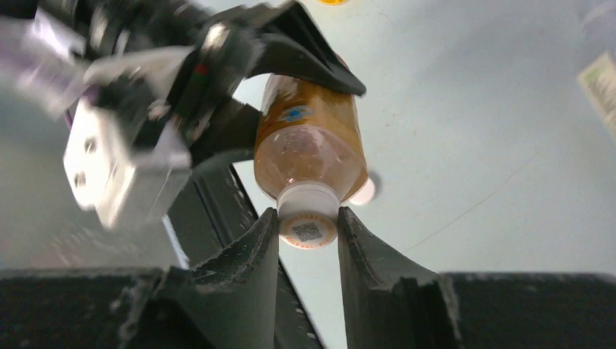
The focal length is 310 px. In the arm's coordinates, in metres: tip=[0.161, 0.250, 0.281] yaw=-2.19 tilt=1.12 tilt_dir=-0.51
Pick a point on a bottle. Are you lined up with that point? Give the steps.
Bottle: pixel (311, 172)
Where the gripper would land if lowered straight down: (308, 212)
Offset right in the picture: about 0.000 m
Offset up in the picture: about 0.020 m
Picture right, in the arm's axes = (cos(yaw), sin(yaw)) = (cos(-2.19), sin(-2.19)) = (-0.580, -0.814)
Picture up, in the arm's axes = (-sin(yaw), cos(yaw)) = (0.814, -0.580)
Move = offset right * picture right + offset up * picture up = 0.000 * (-0.580, -0.814) + 0.020 * (0.814, -0.580) = (0.016, -0.012) m
Goal = tip + move = (0.161, 0.250) + (0.016, -0.012) = (0.177, 0.238) m
Distance to move = sqrt(0.016^2 + (-0.012)^2) = 0.02000 m
Lined up (within 0.02 m)? 0.02000 >= 0.02, so no
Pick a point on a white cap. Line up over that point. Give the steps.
White cap: pixel (309, 201)
Where the gripper would land if lowered straight down: (308, 212)
Offset right in the picture: about 0.002 m
Offset up in the picture: about 0.004 m
Picture right, in the arm's axes = (cos(yaw), sin(yaw)) = (cos(-2.19), sin(-2.19)) = (-0.580, -0.814)
Picture up, in the arm's axes = (-sin(yaw), cos(yaw)) = (0.814, -0.580)
Move = offset right * picture right + offset up * picture up = 0.002 * (-0.580, -0.814) + 0.004 * (0.814, -0.580) = (0.002, -0.004) m
Goal = tip + move = (0.161, 0.250) + (0.002, -0.004) = (0.163, 0.246) m
Distance to move = sqrt(0.002^2 + (-0.004)^2) = 0.004 m
Lined up already (within 0.02 m)? 0.004 < 0.02, so yes
